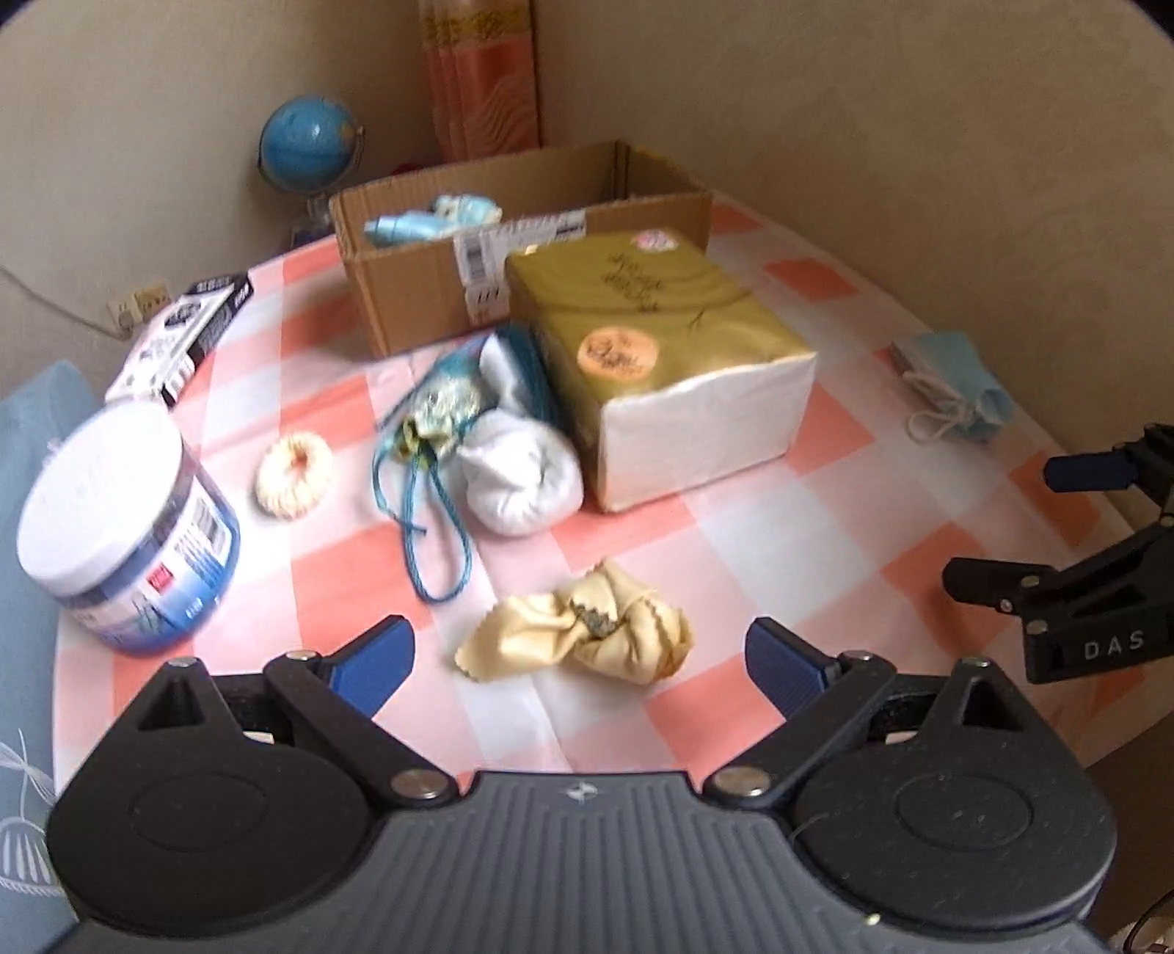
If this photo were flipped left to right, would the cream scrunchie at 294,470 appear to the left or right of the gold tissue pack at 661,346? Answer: right
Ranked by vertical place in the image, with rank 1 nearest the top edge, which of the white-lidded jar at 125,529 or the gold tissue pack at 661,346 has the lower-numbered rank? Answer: the gold tissue pack
